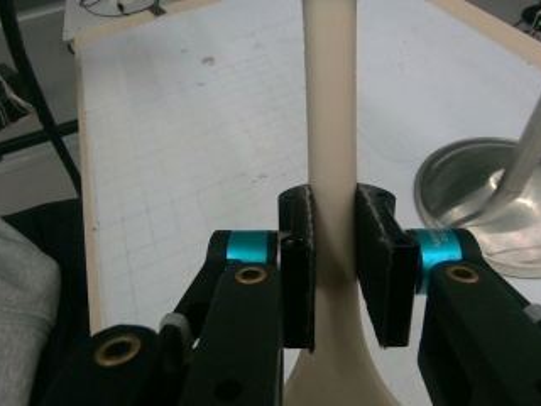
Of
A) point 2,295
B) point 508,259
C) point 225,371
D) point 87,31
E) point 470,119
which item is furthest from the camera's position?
point 87,31

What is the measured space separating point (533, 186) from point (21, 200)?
152.0cm

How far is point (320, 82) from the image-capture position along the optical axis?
0.09 metres

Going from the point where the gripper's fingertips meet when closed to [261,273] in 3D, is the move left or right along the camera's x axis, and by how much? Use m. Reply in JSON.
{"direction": "left", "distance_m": 0.018}

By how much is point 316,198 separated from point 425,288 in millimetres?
35

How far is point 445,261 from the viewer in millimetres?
69

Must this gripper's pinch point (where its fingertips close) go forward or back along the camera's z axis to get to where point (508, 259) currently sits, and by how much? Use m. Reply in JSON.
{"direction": "forward", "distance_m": 0.147}

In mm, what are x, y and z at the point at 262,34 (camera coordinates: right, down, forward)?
(-10, -243, 530)

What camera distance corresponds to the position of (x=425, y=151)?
343 mm

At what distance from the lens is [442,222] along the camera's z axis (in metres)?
0.29

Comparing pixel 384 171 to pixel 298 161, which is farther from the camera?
pixel 298 161

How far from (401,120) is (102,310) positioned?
1.070 feet

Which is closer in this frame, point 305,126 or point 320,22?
point 320,22

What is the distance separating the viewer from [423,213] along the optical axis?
0.30 metres

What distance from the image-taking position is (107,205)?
364 mm

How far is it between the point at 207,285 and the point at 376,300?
0.04m

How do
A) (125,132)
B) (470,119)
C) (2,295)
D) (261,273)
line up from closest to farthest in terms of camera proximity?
(261,273) < (2,295) < (470,119) < (125,132)

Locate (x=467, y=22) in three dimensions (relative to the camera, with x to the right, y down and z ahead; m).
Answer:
(0.266, -0.243, 0.475)

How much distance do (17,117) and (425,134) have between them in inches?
72.62

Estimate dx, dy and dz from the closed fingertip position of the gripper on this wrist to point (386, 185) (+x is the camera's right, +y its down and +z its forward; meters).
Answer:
(0.088, -0.022, 0.213)

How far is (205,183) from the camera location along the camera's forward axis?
0.36m

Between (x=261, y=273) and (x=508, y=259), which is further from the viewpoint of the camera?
(x=508, y=259)

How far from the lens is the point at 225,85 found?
46.1cm

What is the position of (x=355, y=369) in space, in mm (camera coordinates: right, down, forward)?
(24, 47, 103)

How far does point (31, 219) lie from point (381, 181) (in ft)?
1.39

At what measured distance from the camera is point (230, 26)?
1.840 feet

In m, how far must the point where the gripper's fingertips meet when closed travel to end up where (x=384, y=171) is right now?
0.24
